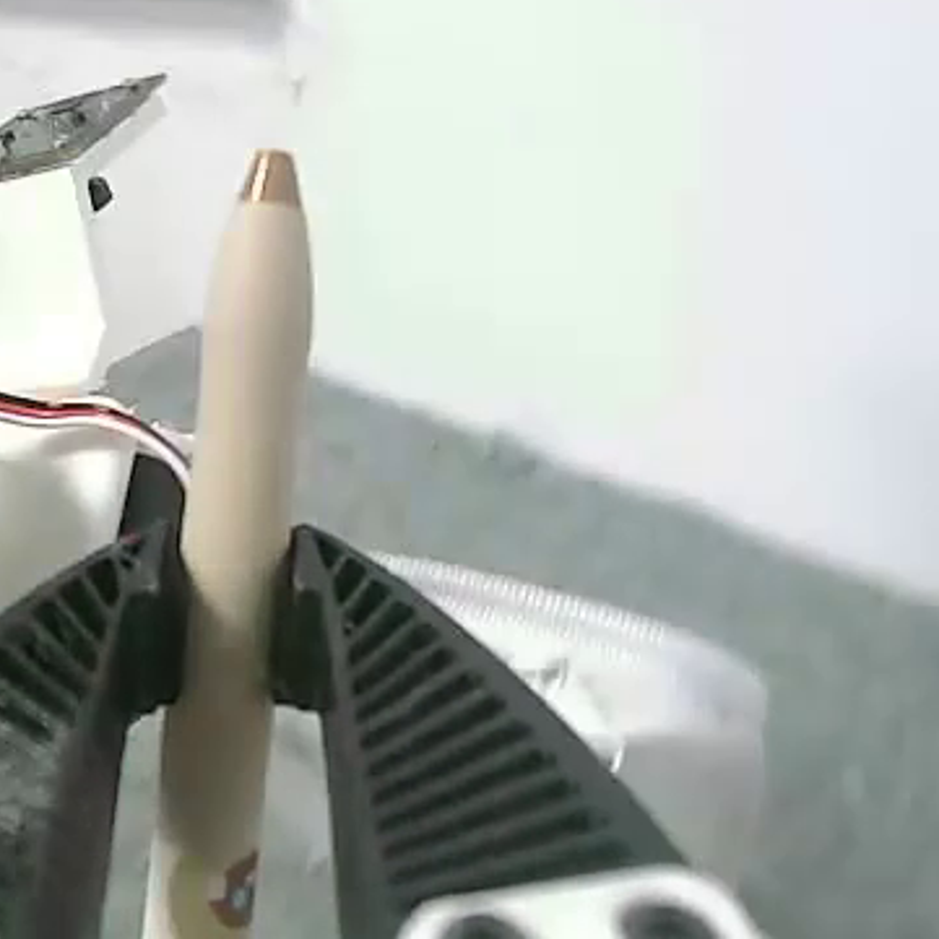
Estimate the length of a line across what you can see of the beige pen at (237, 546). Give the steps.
True span ≈ 1.1 cm
Endpoints: (184, 541), (285, 552)
Apparent span = √((285 − 184)² + (552 − 541)²) = 102 px
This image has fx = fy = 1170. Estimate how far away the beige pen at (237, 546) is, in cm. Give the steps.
Distance from the camera = focal length × true span / apparent span = 1170 × 1.1 / 102 = 12.6 cm
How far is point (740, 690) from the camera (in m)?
0.445
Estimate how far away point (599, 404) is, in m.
0.563
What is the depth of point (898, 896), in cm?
36.0
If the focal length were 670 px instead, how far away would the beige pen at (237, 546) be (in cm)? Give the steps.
Distance from the camera = focal length × true span / apparent span = 670 × 1.1 / 102 = 7.2 cm
